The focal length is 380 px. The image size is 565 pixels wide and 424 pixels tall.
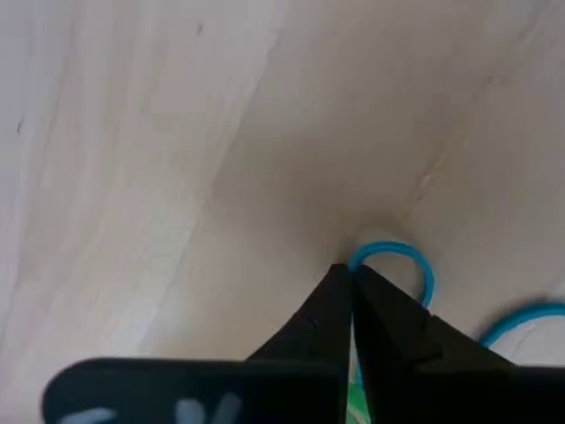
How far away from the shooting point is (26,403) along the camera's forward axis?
5.89 inches

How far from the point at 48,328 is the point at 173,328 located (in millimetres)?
46

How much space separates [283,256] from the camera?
108 millimetres

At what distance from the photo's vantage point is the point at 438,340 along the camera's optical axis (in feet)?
0.203

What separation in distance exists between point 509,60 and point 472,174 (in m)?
0.026

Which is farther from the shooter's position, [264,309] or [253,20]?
[264,309]

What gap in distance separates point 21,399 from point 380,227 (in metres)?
0.151

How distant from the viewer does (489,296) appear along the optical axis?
0.331 ft

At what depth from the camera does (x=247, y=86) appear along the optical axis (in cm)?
9.3

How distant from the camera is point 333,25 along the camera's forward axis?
0.085 metres

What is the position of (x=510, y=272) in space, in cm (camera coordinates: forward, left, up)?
(9.8, -6.1, -1.6)

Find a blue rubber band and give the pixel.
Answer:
(397, 250)

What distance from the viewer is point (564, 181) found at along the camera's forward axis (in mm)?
87

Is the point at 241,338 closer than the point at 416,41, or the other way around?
the point at 416,41

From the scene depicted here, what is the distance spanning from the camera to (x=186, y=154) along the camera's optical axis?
4.03 inches

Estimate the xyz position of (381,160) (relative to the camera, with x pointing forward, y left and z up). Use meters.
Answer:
(0.094, -0.025, 0.013)

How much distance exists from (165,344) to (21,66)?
9.0 cm

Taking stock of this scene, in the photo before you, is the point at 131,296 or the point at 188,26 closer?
the point at 188,26
